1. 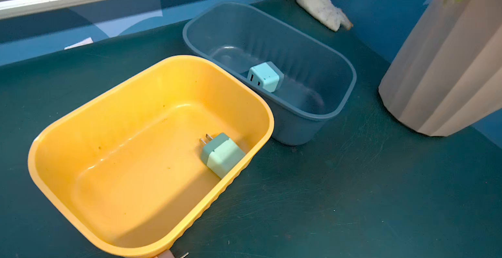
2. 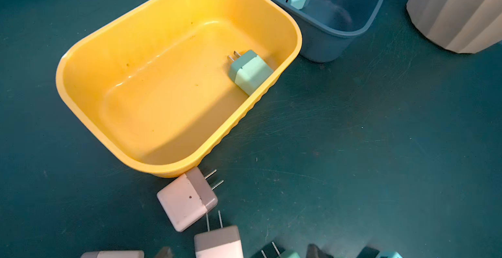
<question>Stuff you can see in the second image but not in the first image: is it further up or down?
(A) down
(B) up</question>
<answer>A</answer>
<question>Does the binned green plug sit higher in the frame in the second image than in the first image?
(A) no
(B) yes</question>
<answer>B</answer>
